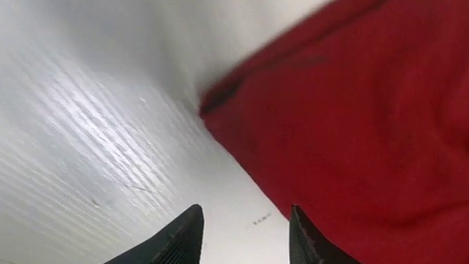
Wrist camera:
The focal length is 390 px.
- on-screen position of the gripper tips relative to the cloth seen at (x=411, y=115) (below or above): below
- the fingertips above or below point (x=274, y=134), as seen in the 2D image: below
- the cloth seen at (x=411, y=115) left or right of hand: right
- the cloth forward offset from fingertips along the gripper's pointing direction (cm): 6.9
